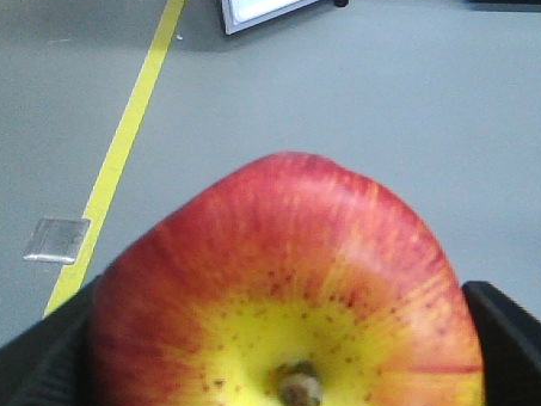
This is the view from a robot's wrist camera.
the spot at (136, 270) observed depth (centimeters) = 10.3
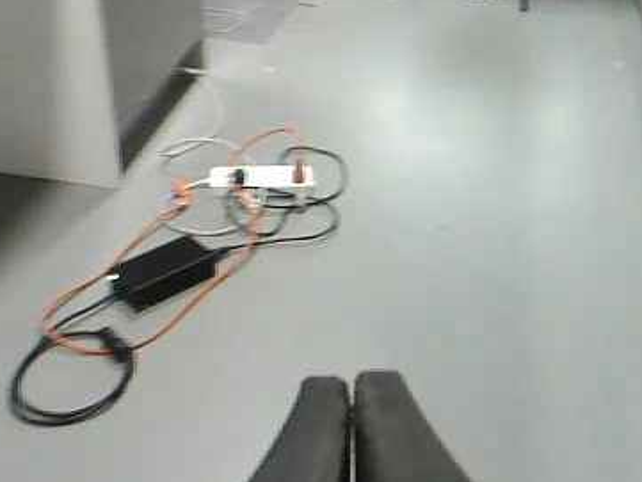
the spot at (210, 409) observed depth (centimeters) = 135.5
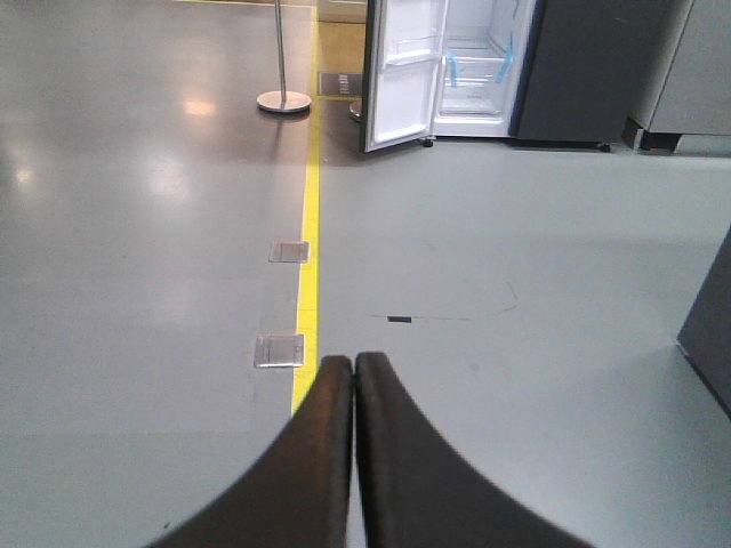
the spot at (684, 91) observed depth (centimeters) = 245.1
